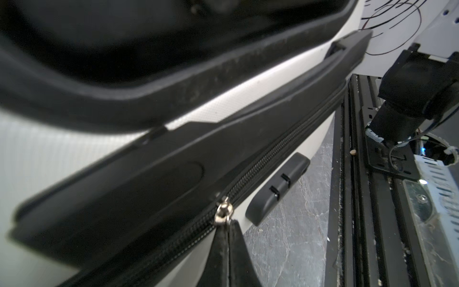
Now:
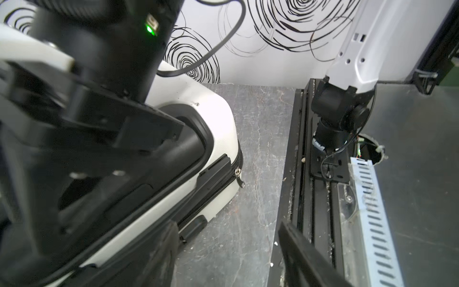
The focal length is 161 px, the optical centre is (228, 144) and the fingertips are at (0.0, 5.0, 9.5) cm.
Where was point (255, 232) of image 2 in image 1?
[303, 221]
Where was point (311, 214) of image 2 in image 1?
[372, 211]
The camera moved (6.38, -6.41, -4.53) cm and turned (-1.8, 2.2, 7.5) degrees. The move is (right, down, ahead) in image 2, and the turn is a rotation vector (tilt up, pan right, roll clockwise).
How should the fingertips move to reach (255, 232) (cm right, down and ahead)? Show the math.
In image 1: (303, 221)
Lens distortion: small
With the camera's turn undone = (303, 221) rotated by (1.8, -2.2, -7.5) degrees = (303, 204)
Disparity in x = 303 − 255 = 48 px
Pixels from centre = 303 − 228 = 75 px
Depth = (focal length × move right − pixels from centre × move ahead) / disparity = (161 × 6.38 − 75 × (-4.53)) / 48 = (1027.18 − (-339.75)) / 48 = 1366.93 / 48 = 28.5 cm
Right of the camera ≈ 4.8 cm
Down from the camera ≈ 14.7 cm
From the fingertips = (right, down, depth) − fingertips = (4.8, 14.7, 28.5) − (0.0, 5.0, 9.5) = (4.8, 9.7, 19.0) cm
Is that point where the fingertips would close? no
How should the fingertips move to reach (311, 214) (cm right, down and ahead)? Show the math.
In image 1: (372, 211)
Lens distortion: small
With the camera's turn undone = (372, 211) rotated by (1.8, -2.2, -7.5) degrees = (367, 185)
Disparity in x = 367 − 311 = 56 px
Pixels from centre = 367 − 228 = 139 px
Depth = (focal length × move right − pixels from centre × move ahead) / disparity = (161 × 6.38 − 139 × (-4.53)) / 56 = (1027.18 − (-629.67)) / 56 = 1656.85 / 56 = 29.6 cm
Right of the camera ≈ 15.4 cm
Down from the camera ≈ 12.2 cm
From the fingertips = (right, down, depth) − fingertips = (15.4, 12.2, 29.6) − (0.0, 5.0, 9.5) = (15.4, 7.2, 20.1) cm
Is that point where the fingertips would close? no
